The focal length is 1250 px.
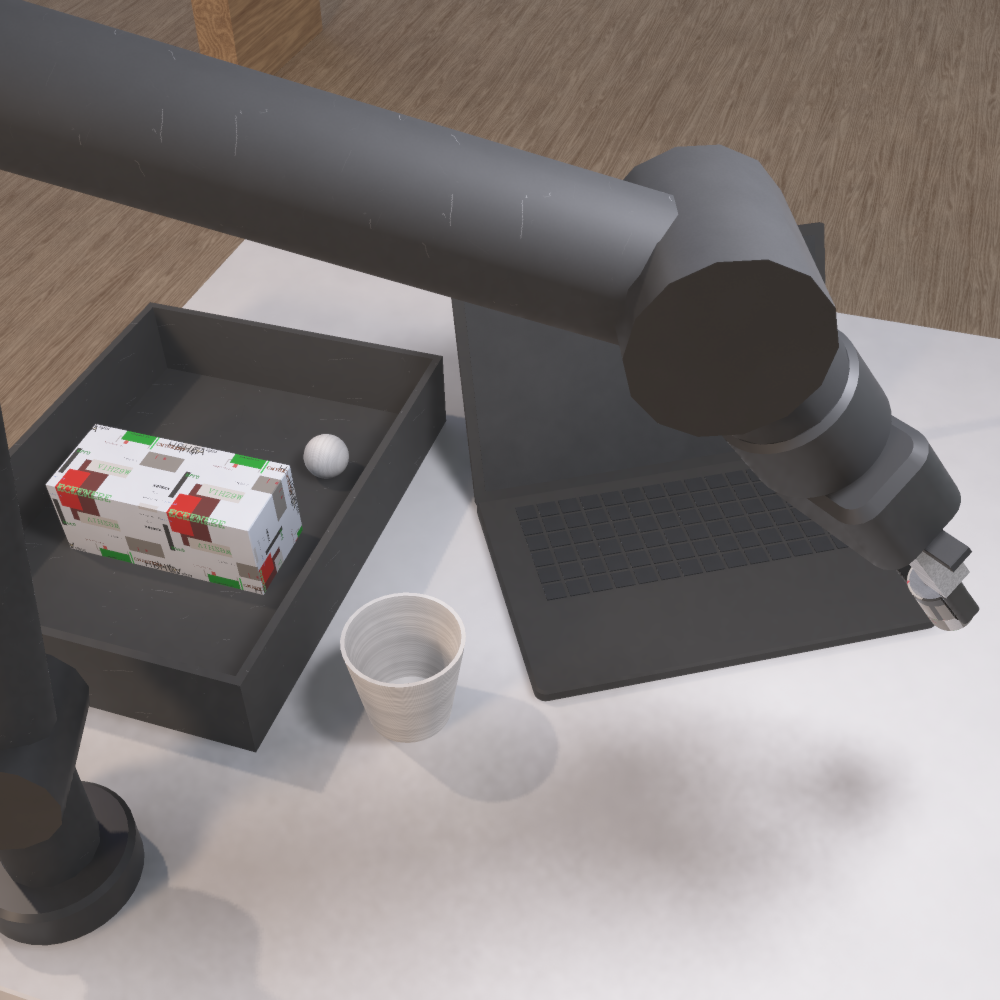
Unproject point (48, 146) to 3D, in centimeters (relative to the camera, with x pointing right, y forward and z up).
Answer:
(-16.0, 44.2, 12.5)

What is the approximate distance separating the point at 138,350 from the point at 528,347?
395 millimetres

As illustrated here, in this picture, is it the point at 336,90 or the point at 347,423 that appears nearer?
the point at 347,423

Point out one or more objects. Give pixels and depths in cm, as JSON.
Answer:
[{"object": "cup", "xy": [404, 655], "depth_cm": 93.3}]

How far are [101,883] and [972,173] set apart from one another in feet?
9.077

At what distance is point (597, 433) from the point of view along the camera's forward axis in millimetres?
1078

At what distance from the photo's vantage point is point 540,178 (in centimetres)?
45.7

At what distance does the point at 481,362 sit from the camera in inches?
40.88

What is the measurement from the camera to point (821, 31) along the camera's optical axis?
3600 mm

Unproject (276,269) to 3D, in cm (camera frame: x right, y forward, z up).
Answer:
(-24.8, 138.2, 25.5)

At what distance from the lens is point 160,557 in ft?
3.350

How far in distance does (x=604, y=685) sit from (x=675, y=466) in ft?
0.827

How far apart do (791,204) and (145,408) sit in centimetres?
203.8

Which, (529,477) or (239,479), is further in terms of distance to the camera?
(529,477)

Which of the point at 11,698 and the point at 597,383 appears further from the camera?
the point at 597,383

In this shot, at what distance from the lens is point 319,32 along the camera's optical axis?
11.915ft

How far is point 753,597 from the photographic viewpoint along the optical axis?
0.989m

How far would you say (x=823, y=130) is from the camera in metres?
3.137
